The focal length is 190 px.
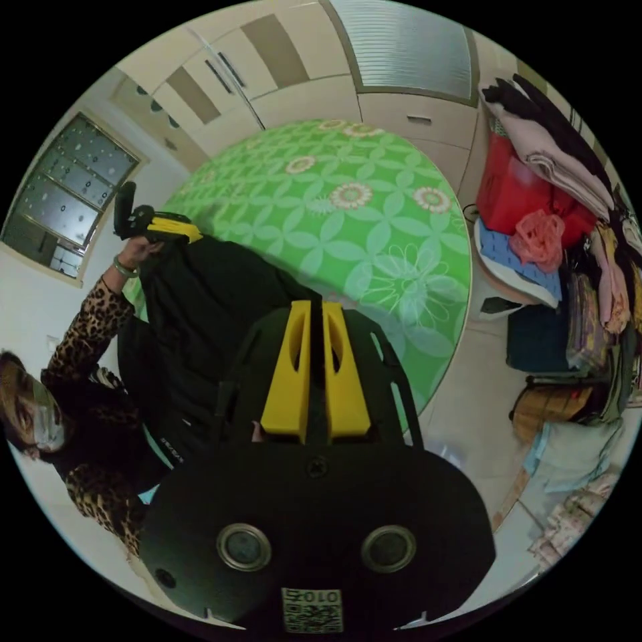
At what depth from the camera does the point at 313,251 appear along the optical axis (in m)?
0.298

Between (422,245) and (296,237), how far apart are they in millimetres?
216

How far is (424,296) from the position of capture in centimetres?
23.6

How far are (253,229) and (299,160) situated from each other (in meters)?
0.238

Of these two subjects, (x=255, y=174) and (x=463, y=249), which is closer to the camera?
(x=463, y=249)

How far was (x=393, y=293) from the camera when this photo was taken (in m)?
0.249

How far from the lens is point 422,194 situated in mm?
259

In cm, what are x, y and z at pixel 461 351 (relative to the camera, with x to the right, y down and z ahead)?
(84.9, 14.1, 92.8)

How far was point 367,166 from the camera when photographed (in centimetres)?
30.3

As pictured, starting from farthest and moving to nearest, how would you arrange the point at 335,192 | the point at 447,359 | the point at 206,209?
the point at 206,209, the point at 335,192, the point at 447,359

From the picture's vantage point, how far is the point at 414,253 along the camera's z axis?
0.249m

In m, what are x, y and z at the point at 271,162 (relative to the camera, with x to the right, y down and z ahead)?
(-0.140, -0.471, 0.396)

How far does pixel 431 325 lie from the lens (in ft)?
0.747

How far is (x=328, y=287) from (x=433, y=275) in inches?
6.21

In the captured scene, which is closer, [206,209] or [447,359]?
[447,359]

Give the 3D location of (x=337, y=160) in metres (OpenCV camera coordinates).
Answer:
(0.039, -0.391, 0.330)

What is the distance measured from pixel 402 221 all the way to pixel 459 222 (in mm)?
103

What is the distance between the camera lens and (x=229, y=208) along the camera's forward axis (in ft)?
1.314

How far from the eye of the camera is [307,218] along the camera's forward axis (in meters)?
0.317

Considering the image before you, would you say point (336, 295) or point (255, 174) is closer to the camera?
point (336, 295)

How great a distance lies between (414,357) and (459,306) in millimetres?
100

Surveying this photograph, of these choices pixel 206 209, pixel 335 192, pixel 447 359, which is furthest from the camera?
pixel 206 209

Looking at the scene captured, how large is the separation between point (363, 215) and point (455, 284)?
18.8 centimetres
